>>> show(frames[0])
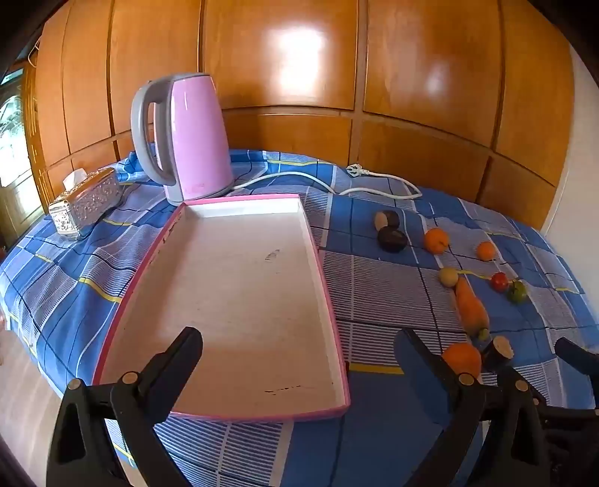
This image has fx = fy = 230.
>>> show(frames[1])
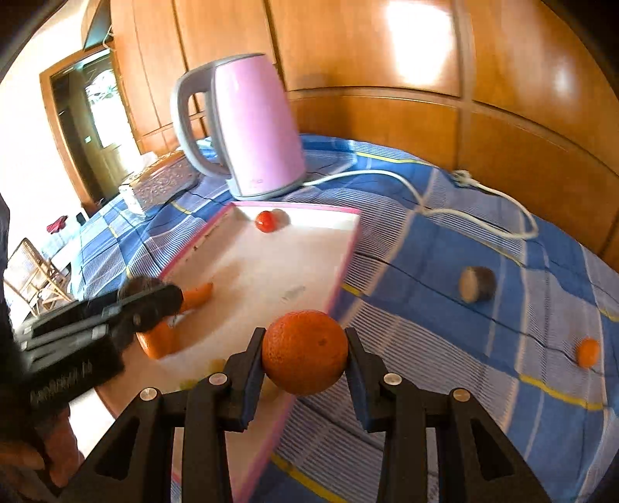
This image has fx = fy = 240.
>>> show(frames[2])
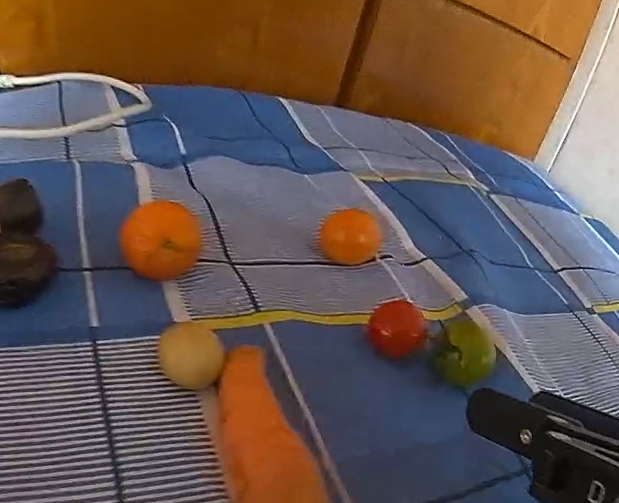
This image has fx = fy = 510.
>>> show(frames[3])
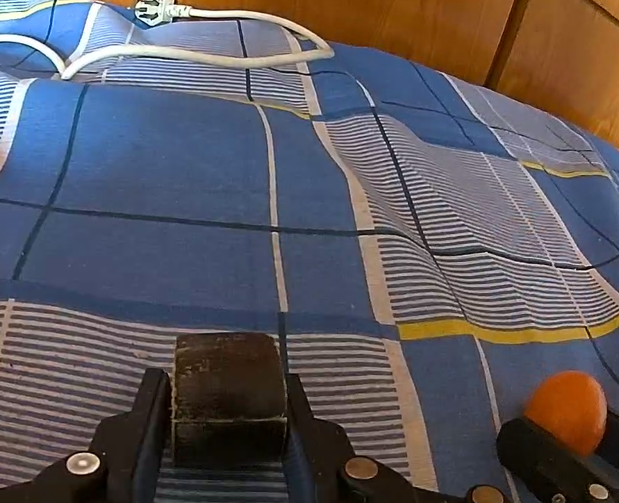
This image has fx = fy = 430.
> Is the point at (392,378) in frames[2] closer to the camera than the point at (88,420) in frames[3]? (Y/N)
N.
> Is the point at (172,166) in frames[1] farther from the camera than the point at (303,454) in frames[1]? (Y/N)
Y.
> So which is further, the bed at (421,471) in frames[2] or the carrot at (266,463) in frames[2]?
The bed.
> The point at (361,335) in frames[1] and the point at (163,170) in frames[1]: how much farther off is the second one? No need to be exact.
24 cm.
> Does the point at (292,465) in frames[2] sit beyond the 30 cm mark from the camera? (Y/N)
N.
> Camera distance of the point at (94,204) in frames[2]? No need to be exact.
28 cm.
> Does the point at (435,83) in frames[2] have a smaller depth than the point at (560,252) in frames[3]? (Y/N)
N.
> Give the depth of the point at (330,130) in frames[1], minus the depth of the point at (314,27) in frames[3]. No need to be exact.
7 cm.
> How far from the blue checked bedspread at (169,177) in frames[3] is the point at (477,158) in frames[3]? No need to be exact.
21 cm.
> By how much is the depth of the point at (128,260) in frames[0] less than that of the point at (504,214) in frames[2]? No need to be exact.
21 cm.
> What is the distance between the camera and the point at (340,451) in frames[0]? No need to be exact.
11 cm.
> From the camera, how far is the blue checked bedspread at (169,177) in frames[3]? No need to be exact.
18 cm.
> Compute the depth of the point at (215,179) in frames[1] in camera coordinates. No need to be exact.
48 cm.
